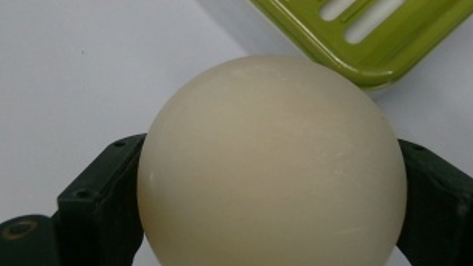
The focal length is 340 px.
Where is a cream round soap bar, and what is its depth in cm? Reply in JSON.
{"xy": [272, 187], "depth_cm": 7.1}
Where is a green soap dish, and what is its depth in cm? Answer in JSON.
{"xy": [365, 2], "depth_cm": 16.9}
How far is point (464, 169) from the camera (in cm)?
15.5
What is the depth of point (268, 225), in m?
0.071
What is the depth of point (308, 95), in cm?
7.6
